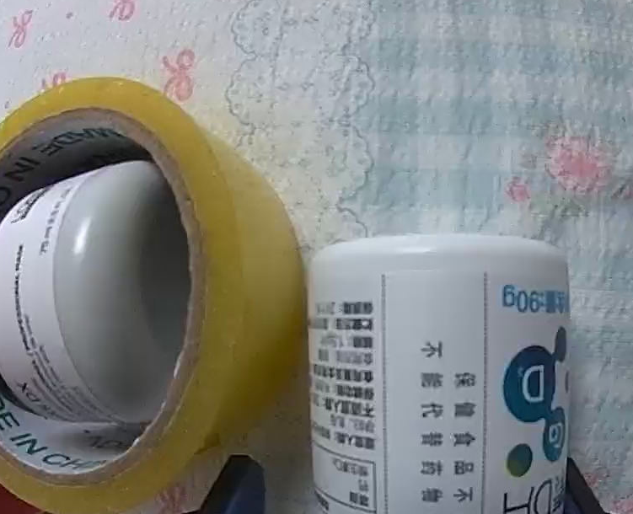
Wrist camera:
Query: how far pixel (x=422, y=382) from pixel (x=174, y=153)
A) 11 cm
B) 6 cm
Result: B) 6 cm
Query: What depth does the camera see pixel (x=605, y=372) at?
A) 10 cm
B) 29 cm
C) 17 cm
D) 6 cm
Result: A) 10 cm
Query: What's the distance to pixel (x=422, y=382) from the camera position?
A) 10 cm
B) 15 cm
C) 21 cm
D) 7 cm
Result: D) 7 cm
